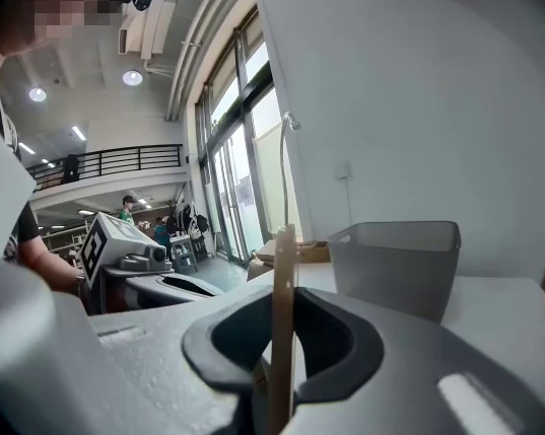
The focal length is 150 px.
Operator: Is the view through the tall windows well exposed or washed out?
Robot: Washed out and very bright.
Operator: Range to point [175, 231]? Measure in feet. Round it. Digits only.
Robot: 12
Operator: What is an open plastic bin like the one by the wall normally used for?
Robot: It is normally used for holding or storing loose items or rubbish.
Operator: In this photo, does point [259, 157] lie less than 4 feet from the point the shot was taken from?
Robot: no
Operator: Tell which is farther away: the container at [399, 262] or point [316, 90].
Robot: point [316, 90]
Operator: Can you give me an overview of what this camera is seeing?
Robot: The camera looks across a white surface in a high-ceilinged indoor space, with dark gripper parts and an upright tan strip close to the lens. A grey open bin stands by a plain wall on the right, next to tall dark-framed windows. On the left there is a person close by, a device with a black and white marker pattern, and a railed upper level with more people further back.
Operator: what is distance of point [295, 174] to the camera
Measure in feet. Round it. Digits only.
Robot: 3
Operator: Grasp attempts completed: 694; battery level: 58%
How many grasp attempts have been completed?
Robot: 694 grasp attempts have been completed.
